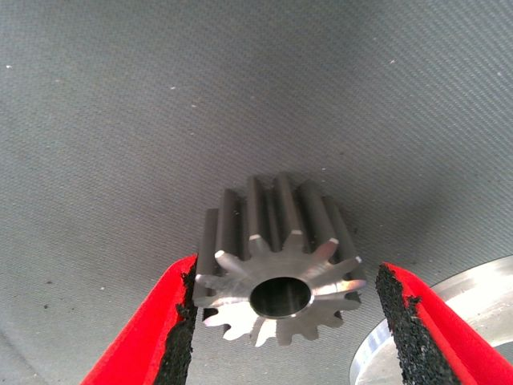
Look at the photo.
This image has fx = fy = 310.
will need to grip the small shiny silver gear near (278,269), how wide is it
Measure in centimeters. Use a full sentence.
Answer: To fit around the small shiny silver gear near (278,269), the fingers should spread 4.1cm.
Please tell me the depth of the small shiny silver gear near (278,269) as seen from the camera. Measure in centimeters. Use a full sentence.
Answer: The depth at the small shiny silver gear near (278,269) is 7.0cm.
